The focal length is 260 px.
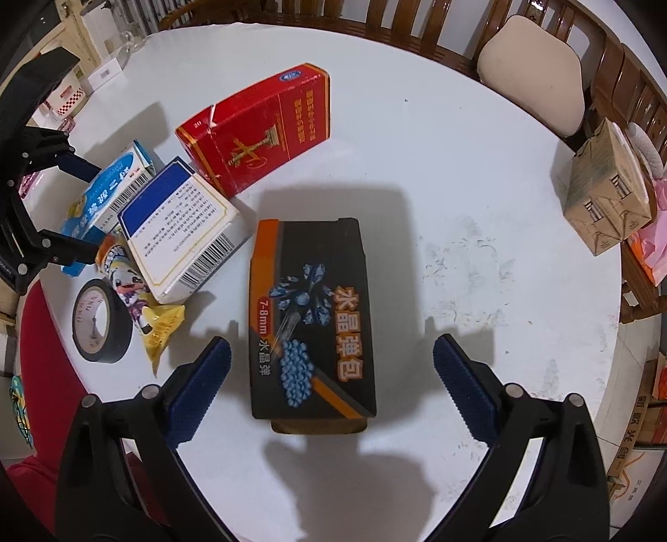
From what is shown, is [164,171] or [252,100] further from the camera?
[164,171]

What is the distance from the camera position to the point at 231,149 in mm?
116

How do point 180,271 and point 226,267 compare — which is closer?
point 180,271

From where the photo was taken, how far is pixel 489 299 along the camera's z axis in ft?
0.424

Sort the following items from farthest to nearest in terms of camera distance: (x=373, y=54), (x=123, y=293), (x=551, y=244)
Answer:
(x=373, y=54)
(x=551, y=244)
(x=123, y=293)

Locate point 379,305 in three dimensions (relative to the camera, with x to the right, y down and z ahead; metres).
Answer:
(0.024, 0.019, 0.128)

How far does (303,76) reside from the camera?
11.2cm

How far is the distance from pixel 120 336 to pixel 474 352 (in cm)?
20.3

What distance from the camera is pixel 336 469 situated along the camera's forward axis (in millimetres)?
101

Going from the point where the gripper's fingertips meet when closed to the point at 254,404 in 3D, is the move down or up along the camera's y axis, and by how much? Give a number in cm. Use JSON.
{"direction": "down", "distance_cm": 1.8}

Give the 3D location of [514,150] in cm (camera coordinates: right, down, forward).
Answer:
(16.4, -10.6, 17.1)

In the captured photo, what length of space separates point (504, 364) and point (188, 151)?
0.681 ft

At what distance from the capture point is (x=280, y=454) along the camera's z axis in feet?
0.339

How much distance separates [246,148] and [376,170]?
0.082 m

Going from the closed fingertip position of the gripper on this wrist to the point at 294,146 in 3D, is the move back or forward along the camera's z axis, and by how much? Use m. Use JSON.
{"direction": "forward", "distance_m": 0.020}

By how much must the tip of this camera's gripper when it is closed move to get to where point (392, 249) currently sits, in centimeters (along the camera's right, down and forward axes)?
(3.1, -4.7, 0.9)

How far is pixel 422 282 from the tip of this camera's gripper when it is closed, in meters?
0.054

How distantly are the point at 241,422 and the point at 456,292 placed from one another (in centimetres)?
13.5

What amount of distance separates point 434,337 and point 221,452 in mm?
131

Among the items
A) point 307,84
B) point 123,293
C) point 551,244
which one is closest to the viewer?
point 123,293

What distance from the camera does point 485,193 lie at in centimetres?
15.3

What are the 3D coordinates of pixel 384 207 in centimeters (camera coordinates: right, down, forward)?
(3.0, -3.6, 14.7)

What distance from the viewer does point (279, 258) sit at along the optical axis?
4.29 inches

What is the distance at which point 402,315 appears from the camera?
4.99 inches

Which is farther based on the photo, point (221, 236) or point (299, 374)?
point (221, 236)

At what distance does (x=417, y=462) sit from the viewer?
0.332 feet

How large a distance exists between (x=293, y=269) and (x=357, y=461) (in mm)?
102
